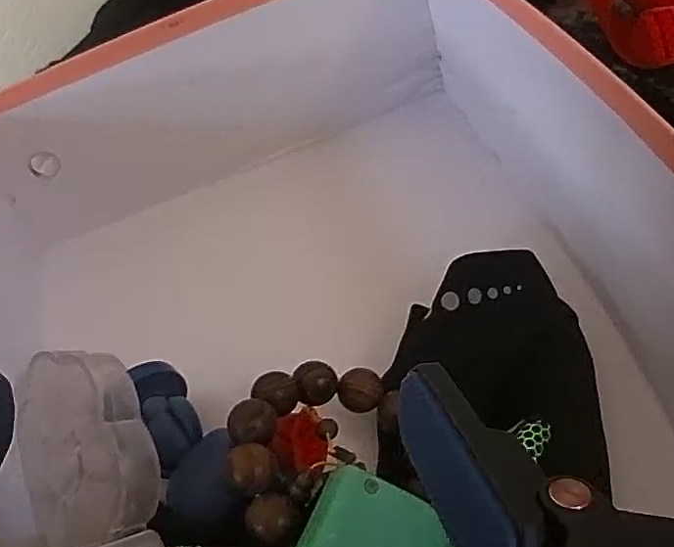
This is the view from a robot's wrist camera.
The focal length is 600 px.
<question>which one is more distant the spot at x=492, y=154 or the spot at x=216, y=0
Return JSON.</question>
<answer>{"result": "spot at x=492, y=154"}</answer>
<question>Camera-to-spot at x=479, y=172 range? Answer in centimetres. Return JSON.</question>
<answer>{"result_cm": 35.6}</answer>
<question>If you stretched a string from the spot at x=507, y=113 straight to the spot at x=216, y=0, how long would it be? Answer in centimetres. Return JSON.</question>
<answer>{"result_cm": 17.2}</answer>
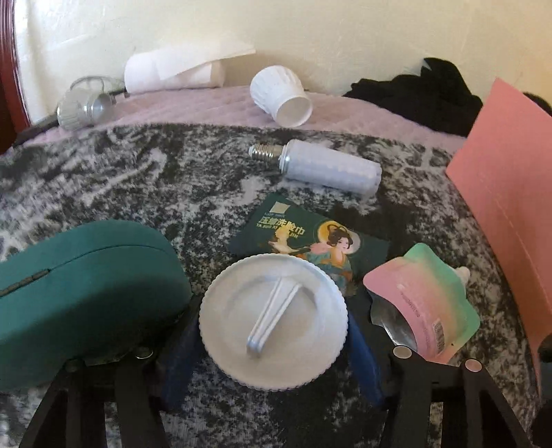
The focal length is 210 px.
<question>which one is more distant the spot at x=268, y=218 or the spot at x=374, y=412
Return JSON.</question>
<answer>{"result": "spot at x=268, y=218"}</answer>
<question>Camera-to-spot at x=280, y=396 range? Answer in centimetres. Return JSON.</question>
<answer>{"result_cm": 8.9}</answer>
<question>If you stretched a string from the spot at x=434, y=68 straight to the spot at x=335, y=125, how long would it be? Answer in centimetres. Return JSON.</question>
<answer>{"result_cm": 35.4}</answer>
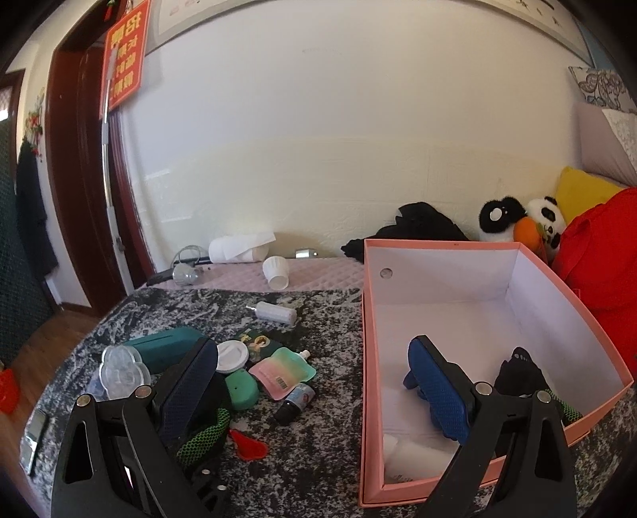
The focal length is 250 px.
<question>which one is more distant the spot at x=288, y=312 or the spot at x=160, y=113
Return JSON.</question>
<answer>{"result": "spot at x=160, y=113"}</answer>
<question>Camera-to-spot at x=418, y=424 range? Answer in centimetres. Return JSON.</question>
<answer>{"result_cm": 22.4}</answer>
<question>If you stretched a string from the spot at x=160, y=113 straight to the spot at x=418, y=424, how long would it be? Answer in centimetres. Return JSON.</question>
<answer>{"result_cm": 100.2}</answer>
